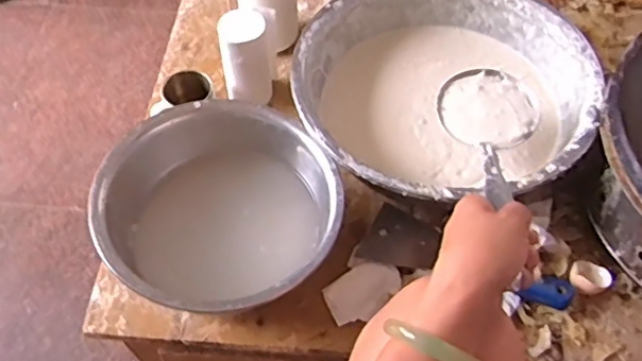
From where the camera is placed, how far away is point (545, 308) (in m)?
0.676

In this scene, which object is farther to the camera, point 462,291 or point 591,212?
point 591,212

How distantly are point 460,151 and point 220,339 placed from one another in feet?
1.154

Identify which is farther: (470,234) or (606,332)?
(606,332)

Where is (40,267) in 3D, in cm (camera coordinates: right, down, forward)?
(-56.7, 17.5, 126.2)

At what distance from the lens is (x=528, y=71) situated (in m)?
0.809

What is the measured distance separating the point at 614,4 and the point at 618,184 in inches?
15.87

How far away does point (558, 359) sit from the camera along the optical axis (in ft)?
2.125

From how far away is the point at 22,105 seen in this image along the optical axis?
4.921 ft

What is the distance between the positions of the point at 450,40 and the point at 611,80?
242 millimetres

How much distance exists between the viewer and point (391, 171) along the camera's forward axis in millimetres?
754

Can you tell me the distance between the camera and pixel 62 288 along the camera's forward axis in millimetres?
1231

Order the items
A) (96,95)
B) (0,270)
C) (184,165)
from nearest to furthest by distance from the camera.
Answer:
(184,165) → (0,270) → (96,95)

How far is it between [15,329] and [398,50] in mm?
896

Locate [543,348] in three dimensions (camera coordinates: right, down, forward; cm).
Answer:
(23.2, 17.5, 64.8)

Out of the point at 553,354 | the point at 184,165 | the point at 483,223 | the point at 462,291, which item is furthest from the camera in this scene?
the point at 184,165

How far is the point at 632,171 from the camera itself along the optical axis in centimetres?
62.0

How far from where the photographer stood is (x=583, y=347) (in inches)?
25.82

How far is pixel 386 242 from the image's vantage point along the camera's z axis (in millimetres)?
718

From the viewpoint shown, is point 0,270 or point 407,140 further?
point 0,270

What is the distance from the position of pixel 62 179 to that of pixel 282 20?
76.2 centimetres

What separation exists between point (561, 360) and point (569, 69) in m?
0.347

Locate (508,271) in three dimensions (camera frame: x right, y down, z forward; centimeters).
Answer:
(12.2, 5.9, 40.6)
